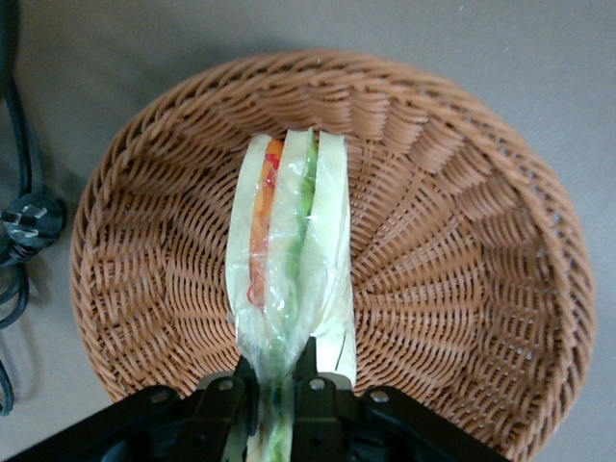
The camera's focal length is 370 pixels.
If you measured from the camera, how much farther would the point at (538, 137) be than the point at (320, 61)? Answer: Roughly 0.043 m.
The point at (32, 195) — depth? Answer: Roughly 0.256 m.
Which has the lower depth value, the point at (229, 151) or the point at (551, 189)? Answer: The point at (551, 189).
